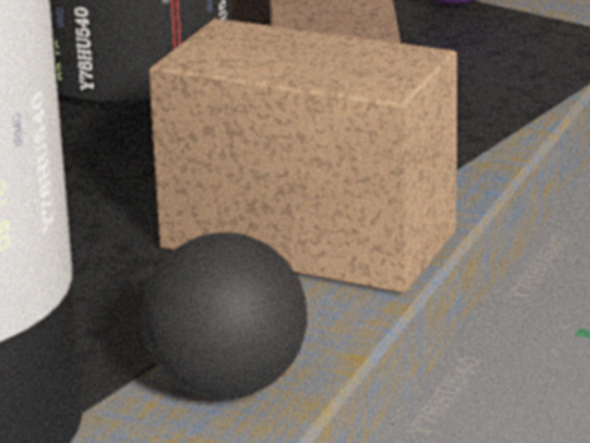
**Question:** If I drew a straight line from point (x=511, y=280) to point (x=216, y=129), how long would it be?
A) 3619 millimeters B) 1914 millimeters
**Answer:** B) 1914 millimeters

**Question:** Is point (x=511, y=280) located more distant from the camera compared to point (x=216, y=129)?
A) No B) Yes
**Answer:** B) Yes

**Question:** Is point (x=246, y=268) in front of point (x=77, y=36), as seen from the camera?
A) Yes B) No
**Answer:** A) Yes

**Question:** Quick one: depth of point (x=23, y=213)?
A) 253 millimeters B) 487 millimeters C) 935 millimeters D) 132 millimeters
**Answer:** B) 487 millimeters

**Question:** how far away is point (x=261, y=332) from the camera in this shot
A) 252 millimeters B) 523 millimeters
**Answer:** B) 523 millimeters

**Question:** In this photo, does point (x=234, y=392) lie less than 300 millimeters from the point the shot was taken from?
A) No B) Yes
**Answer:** A) No

